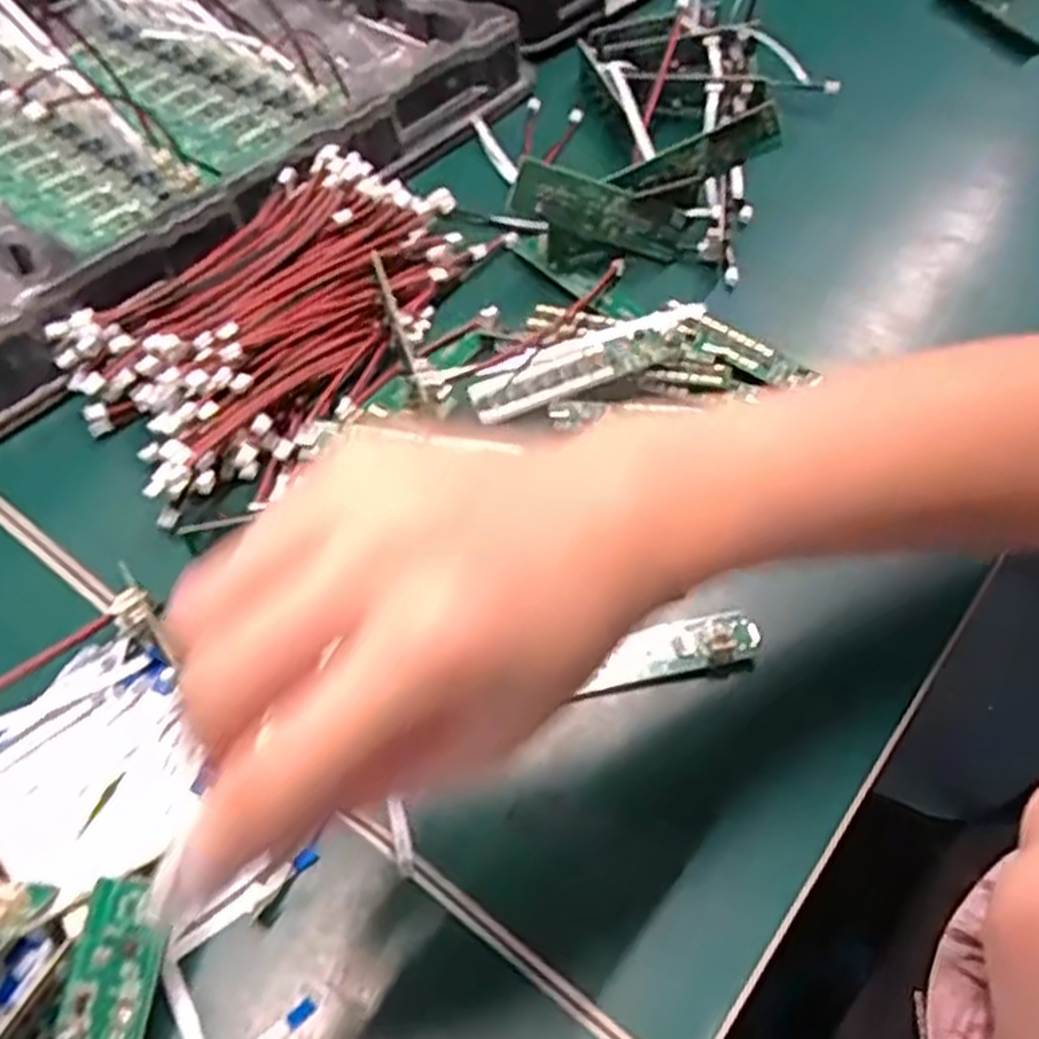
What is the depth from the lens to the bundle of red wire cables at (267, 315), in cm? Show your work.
Edge pixels: (91, 434), (454, 196)
Physical span across the line of sight ≈ 18.0 cm
Span in the image = sqrt((454 - 91)^2 + (434 - 196)^2) = 434 px
Focal length ≈ 930 px
Depth = focal length * physical span / span in the image = 930 * 18.0 / 434 = 38.6 cm
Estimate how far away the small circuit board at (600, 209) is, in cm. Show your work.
Edge pixels: (515, 179), (691, 241)
Physical span across the line of sight ≈ 8.2 cm
Span in the image = sqrt((691 - 515)^2 + (241 - 179)^2) = 187 px
Depth = focal length * physical span / span in the image = 930 * 8.2 / 187 = 40.8 cm
